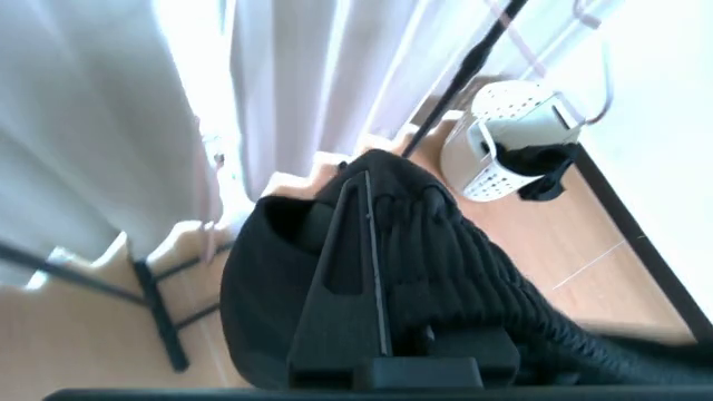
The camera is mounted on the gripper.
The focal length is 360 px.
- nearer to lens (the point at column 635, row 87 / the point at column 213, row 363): the point at column 213, row 363
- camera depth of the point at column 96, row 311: 108.3 cm
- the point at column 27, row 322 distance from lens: 104.1 cm
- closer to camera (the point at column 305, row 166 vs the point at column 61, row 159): the point at column 61, row 159
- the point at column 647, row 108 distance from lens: 133.0 cm
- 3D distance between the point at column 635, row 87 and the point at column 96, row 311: 198.4 cm
